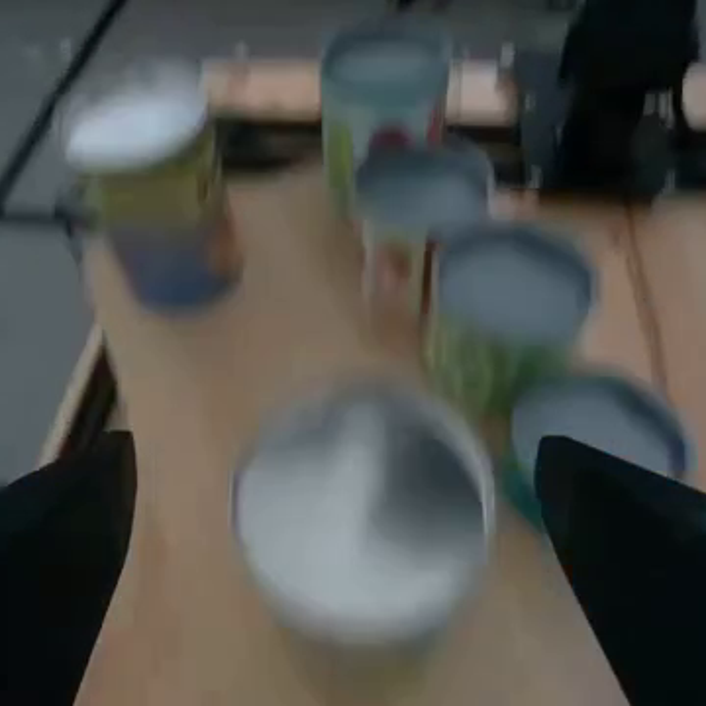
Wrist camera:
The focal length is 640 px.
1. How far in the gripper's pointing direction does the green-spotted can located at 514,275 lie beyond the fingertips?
15.5 cm
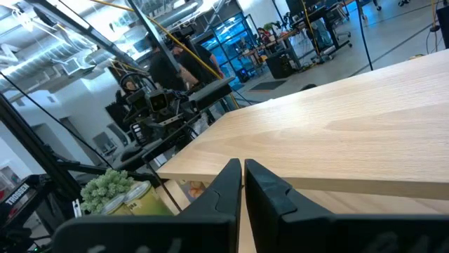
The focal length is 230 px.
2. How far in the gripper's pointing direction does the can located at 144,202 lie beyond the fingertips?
30.0 cm
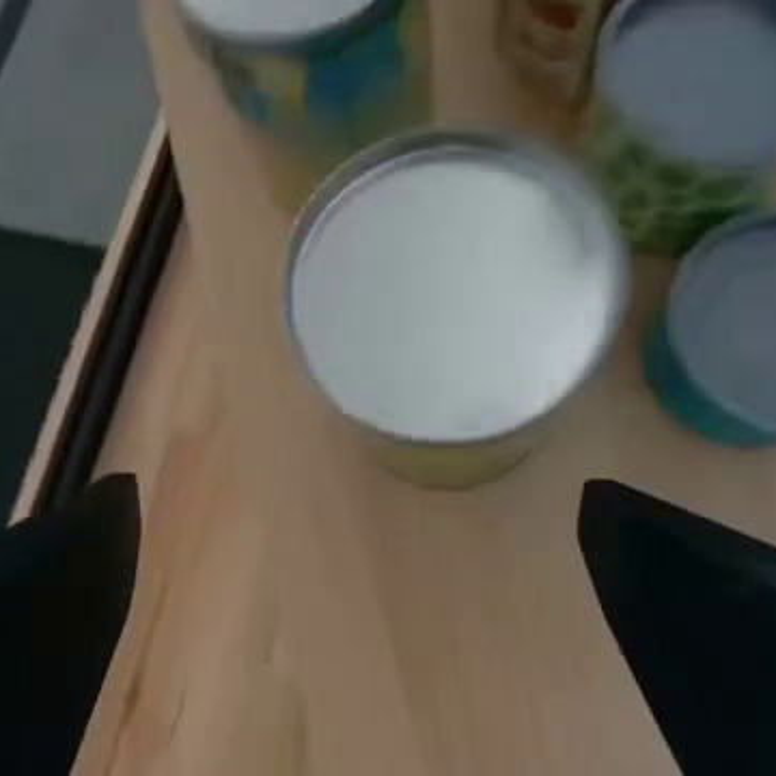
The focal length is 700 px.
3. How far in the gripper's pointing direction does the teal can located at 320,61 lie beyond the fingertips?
9.2 cm
